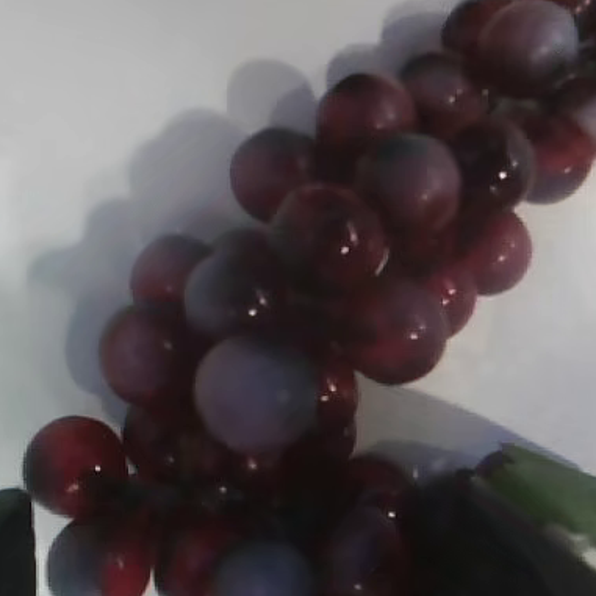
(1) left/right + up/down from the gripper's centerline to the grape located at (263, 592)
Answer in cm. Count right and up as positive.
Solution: 0.3, -0.5
